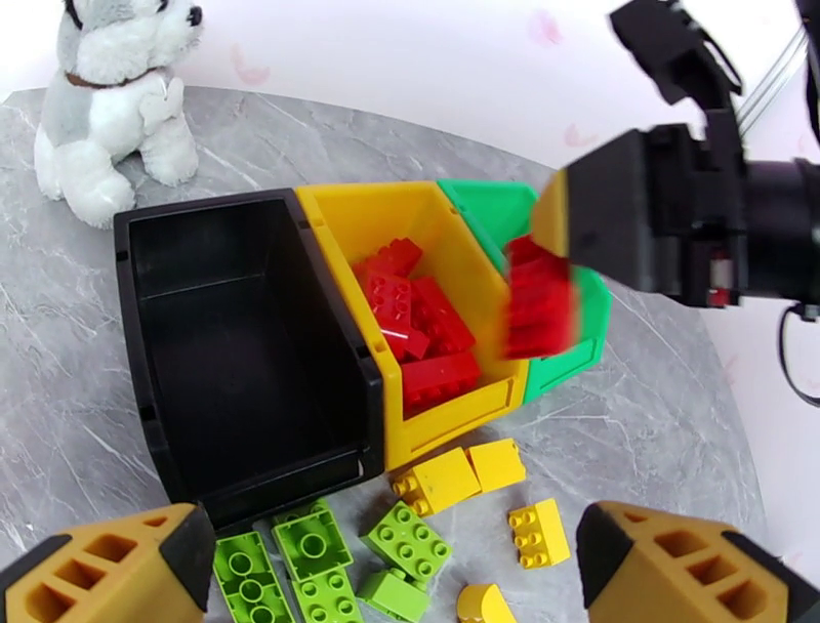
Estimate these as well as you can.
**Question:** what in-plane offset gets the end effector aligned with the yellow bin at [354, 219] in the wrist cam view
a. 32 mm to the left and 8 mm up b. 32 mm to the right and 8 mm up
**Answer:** a

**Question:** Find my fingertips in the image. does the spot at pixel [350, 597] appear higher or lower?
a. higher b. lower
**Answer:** b

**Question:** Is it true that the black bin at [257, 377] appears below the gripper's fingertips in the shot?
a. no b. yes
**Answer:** a

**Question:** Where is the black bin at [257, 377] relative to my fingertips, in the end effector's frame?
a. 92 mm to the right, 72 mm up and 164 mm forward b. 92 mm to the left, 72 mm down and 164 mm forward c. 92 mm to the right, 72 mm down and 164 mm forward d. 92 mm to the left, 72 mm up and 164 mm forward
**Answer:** b

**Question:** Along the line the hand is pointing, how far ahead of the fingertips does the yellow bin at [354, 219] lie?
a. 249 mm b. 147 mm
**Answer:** a

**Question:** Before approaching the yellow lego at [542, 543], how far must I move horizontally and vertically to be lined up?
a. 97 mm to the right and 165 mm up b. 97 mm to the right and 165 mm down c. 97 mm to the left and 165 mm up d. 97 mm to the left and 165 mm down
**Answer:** b

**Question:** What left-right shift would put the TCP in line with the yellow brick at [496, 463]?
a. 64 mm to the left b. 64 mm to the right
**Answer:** b

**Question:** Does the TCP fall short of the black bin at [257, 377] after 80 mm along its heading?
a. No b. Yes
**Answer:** b

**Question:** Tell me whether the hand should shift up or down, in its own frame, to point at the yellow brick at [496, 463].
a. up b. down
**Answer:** b

